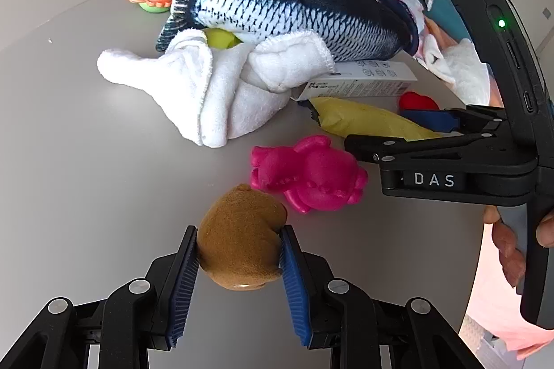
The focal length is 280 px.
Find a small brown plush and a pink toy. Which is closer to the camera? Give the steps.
Small brown plush: pixel (238, 238), depth ~ 10.1 cm
Pink toy: pixel (318, 176), depth ~ 14.2 cm
Depths: 10.1 < 14.2
Answer: small brown plush
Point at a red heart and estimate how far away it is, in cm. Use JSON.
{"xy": [409, 99], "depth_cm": 21.3}
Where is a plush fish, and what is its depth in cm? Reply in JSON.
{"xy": [357, 27], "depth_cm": 16.2}
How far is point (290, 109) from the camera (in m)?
0.20
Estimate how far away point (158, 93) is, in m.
0.15
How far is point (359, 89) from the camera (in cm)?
21.5
